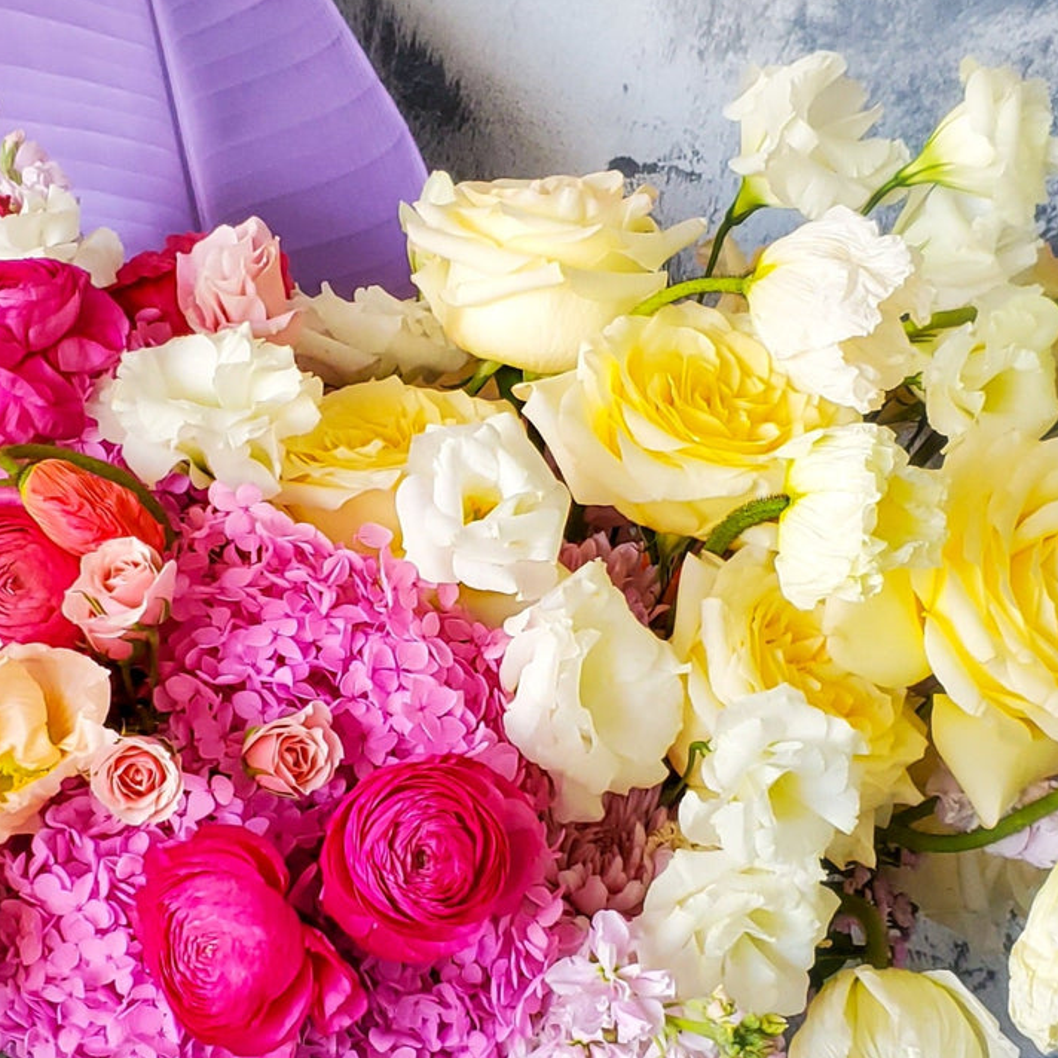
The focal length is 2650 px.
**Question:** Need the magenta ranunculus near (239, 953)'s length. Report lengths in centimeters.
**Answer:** 7.6

